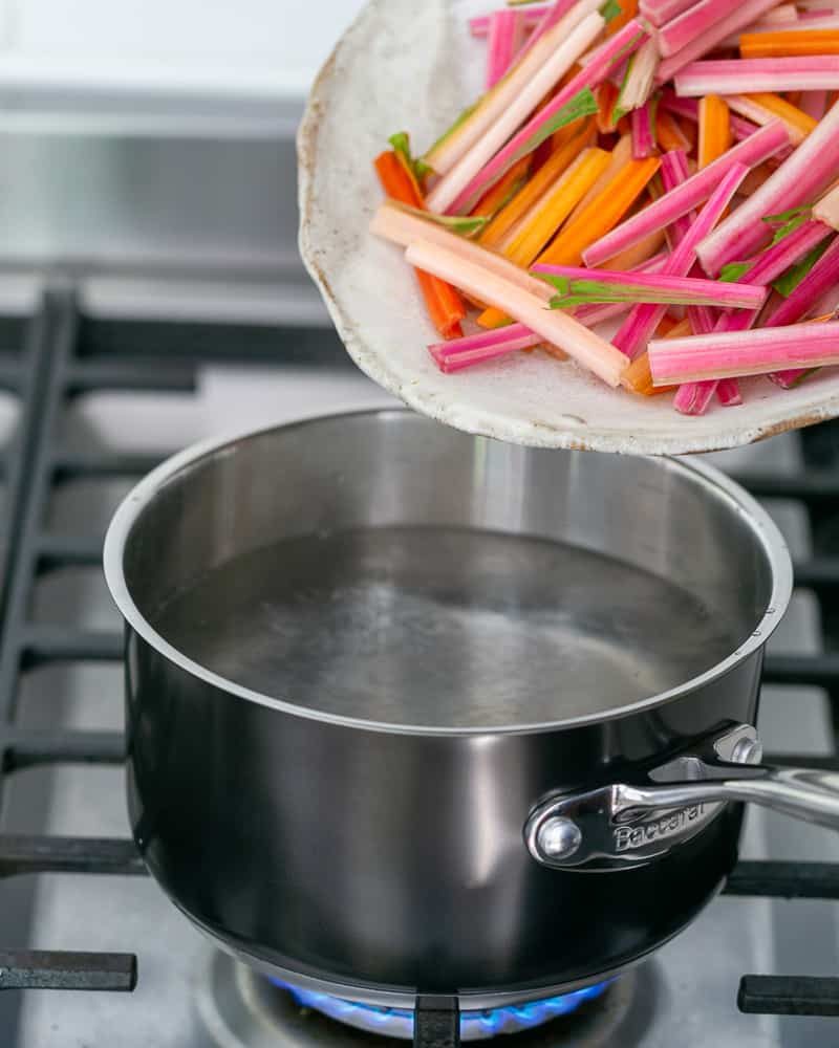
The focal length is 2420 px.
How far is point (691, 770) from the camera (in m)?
0.656
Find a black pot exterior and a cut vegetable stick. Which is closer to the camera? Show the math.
Black pot exterior: at (405, 837), depth: about 64.2 cm
Cut vegetable stick: at (644, 288), depth: about 72.0 cm
Compare the depths: 64.2 < 72.0
Closer to the camera: black pot exterior
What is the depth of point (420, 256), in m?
0.752
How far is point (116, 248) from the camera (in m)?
1.041
